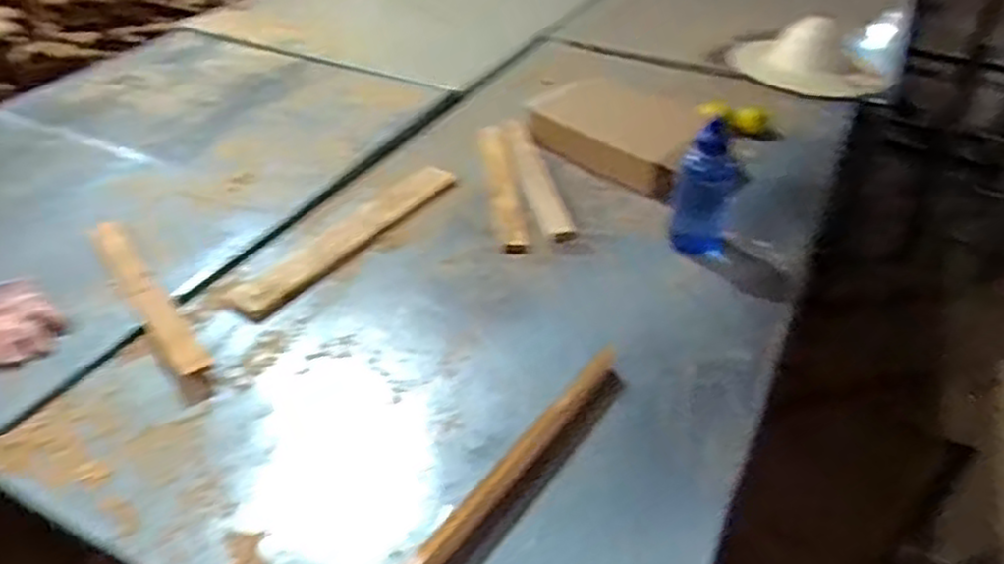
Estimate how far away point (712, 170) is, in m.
1.35
